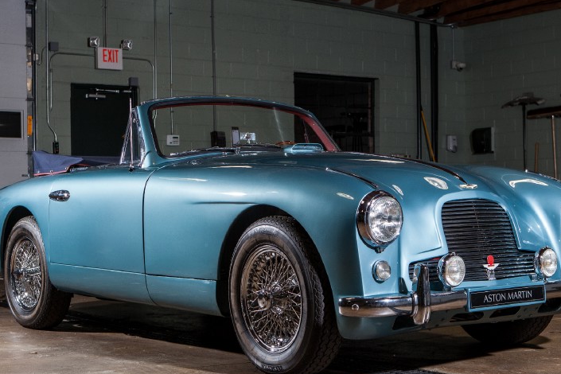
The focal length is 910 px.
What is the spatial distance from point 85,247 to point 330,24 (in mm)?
10539

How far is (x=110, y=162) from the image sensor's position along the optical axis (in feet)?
18.4

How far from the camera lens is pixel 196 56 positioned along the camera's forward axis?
43.7 feet

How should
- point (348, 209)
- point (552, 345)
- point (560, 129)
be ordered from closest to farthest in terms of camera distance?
point (348, 209), point (552, 345), point (560, 129)

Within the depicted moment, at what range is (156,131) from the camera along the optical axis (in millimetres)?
4718

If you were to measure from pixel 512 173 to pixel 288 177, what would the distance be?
121 centimetres

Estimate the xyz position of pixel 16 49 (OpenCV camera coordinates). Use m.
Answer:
(-3.26, -1.69, 11.36)

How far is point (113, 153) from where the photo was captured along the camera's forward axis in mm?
12791

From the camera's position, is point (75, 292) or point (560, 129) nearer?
point (75, 292)

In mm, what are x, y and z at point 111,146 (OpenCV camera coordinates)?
(-2345, -567, 12676)

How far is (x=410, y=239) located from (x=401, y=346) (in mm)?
1211

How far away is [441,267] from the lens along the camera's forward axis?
3.47 m

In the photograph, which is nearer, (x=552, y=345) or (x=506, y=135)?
(x=552, y=345)

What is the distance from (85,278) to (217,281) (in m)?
1.11

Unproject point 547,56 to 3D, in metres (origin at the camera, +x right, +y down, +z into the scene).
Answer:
(4.38, -2.15, 14.73)

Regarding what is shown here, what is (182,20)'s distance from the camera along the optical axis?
43.4ft

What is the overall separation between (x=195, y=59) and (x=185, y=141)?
334 inches

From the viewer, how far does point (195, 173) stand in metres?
4.14

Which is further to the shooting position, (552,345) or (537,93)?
(537,93)

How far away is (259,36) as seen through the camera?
13970mm

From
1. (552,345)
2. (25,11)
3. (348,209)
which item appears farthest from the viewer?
(25,11)

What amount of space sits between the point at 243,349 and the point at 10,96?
27.1 feet

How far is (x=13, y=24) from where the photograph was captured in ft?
37.3
